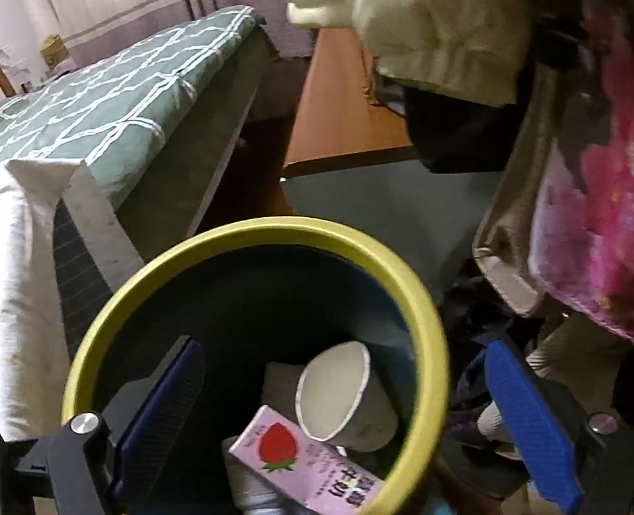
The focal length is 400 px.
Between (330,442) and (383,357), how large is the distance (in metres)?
0.074

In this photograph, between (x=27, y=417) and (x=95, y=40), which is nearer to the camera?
(x=27, y=417)

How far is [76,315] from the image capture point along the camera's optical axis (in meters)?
0.509

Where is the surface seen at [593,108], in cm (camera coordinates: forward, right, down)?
(13.4, 11.9, -6.4)

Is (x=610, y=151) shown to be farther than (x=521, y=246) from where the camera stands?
No

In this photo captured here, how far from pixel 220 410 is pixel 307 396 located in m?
0.098

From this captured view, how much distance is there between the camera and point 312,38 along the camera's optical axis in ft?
8.097

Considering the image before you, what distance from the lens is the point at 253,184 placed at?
66.87 inches

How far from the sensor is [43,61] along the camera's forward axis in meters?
2.608

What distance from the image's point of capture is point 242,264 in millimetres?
292

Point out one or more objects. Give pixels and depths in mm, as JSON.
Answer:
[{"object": "bin", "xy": [413, 306], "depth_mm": 201}]

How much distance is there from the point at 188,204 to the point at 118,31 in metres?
2.470

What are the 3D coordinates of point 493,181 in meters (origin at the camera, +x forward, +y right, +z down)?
(0.541, 0.260, -0.111)

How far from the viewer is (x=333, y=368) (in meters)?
0.304

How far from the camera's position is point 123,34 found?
8.290 feet

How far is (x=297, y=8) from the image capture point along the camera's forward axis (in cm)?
27.6

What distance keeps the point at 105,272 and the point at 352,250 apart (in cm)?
47.1

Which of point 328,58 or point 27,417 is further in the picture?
point 328,58
